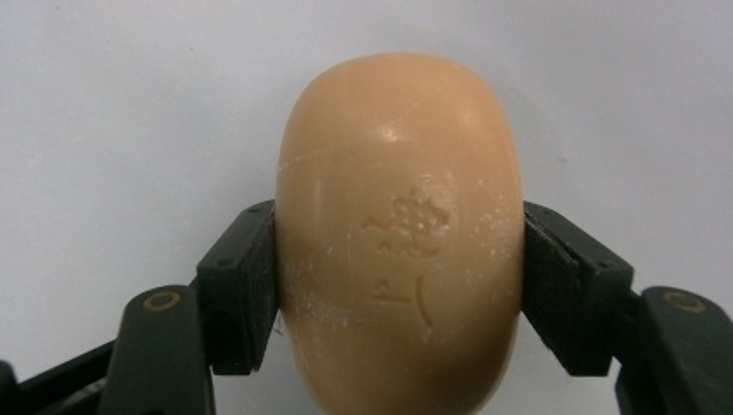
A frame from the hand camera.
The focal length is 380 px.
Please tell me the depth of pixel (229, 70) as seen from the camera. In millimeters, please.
117 mm.

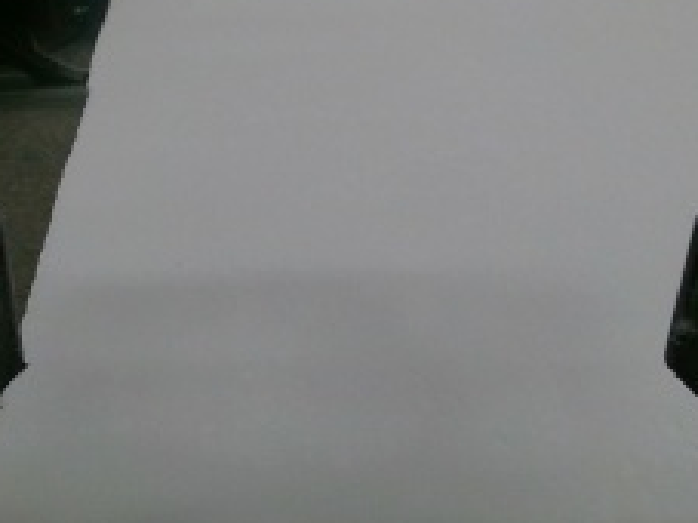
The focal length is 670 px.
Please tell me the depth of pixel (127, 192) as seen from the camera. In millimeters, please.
209 mm.

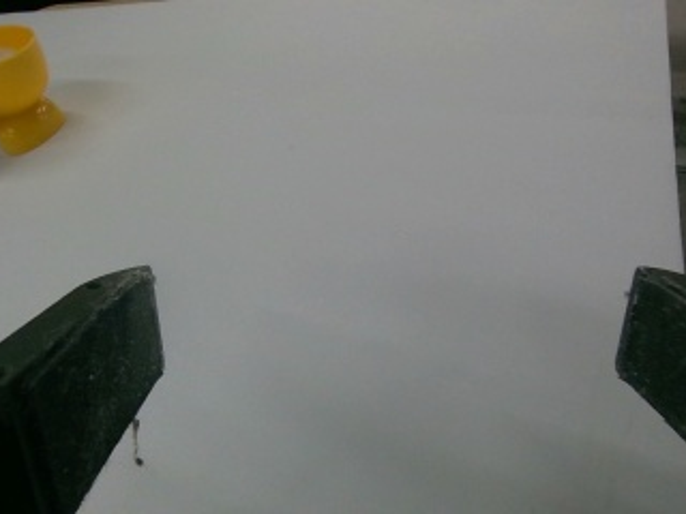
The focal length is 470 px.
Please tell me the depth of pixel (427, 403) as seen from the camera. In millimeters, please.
129 mm.

